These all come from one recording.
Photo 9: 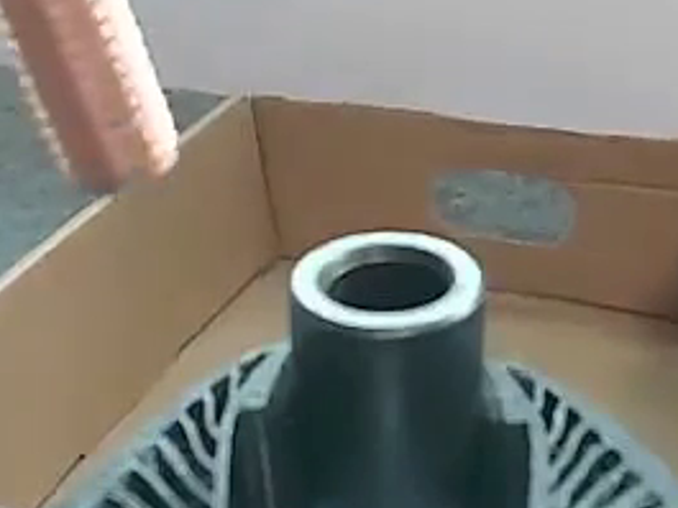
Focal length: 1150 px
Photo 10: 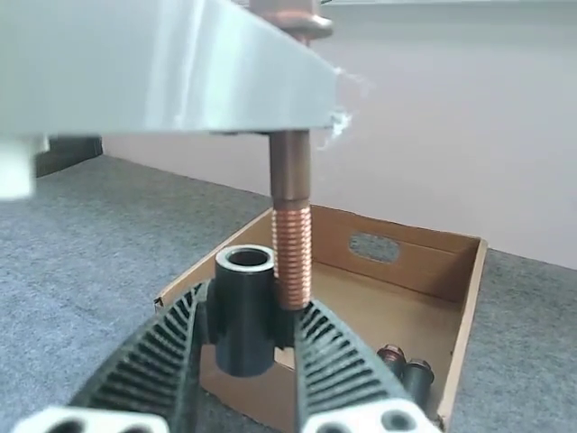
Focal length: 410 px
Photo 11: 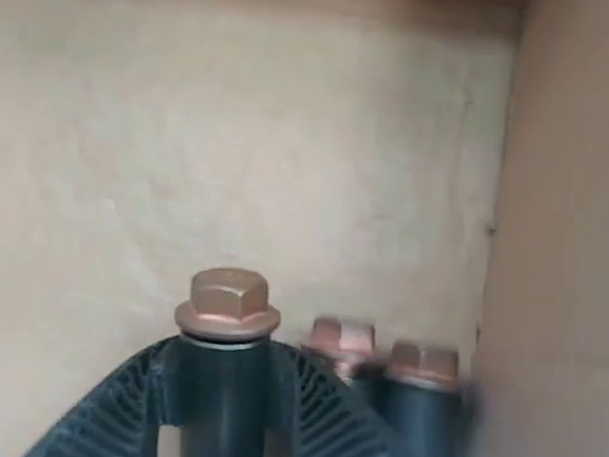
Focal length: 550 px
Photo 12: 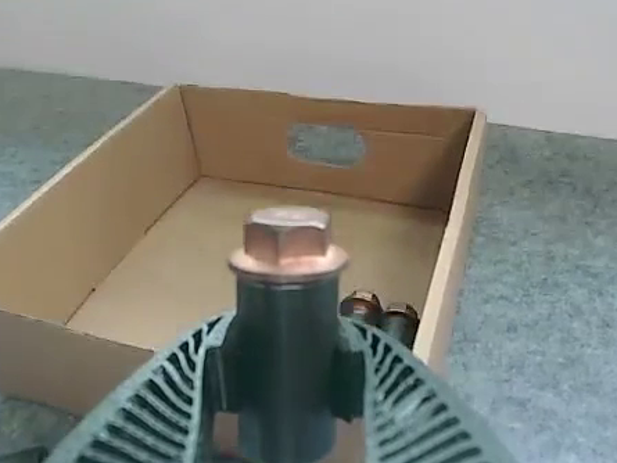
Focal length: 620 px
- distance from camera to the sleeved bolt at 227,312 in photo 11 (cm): 10.9
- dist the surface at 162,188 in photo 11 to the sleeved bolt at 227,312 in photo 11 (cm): 7.0
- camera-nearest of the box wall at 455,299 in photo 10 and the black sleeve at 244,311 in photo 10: black sleeve
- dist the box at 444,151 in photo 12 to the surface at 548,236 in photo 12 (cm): 7.4
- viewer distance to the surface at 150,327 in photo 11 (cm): 15.6
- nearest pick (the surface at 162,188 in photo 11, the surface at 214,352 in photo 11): surface at 214,352 in photo 11
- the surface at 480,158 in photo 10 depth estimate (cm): 40.0
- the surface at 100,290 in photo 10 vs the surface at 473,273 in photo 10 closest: surface at 473,273 in photo 10
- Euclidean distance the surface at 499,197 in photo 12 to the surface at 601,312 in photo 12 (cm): 10.4
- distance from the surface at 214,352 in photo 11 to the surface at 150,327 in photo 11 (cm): 5.4
